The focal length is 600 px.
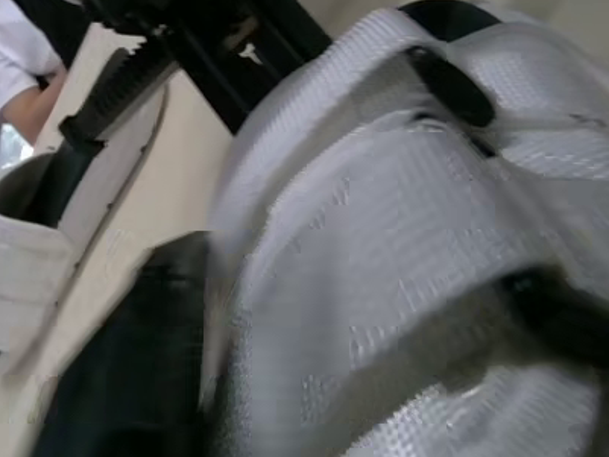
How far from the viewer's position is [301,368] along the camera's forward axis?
63 mm

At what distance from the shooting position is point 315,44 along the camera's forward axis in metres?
0.12

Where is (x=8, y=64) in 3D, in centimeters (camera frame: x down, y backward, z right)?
(-31.0, -107.0, -56.0)

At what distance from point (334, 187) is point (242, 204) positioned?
16mm

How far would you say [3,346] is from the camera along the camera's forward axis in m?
0.37

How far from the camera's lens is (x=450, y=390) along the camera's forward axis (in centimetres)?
6.0

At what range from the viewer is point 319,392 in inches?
2.41

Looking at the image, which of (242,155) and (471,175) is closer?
(471,175)

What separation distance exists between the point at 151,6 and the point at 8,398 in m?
0.35

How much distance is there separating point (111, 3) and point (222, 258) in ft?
0.25

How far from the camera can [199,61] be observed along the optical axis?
136 mm

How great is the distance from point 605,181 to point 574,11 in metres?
0.09

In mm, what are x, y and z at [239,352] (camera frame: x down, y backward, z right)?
(14, -68, -8)

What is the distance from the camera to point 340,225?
2.63 inches

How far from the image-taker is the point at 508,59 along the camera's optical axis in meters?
0.09

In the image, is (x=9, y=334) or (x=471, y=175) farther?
(x=9, y=334)

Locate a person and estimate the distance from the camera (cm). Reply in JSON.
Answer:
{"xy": [17, 55], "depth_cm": 106.2}
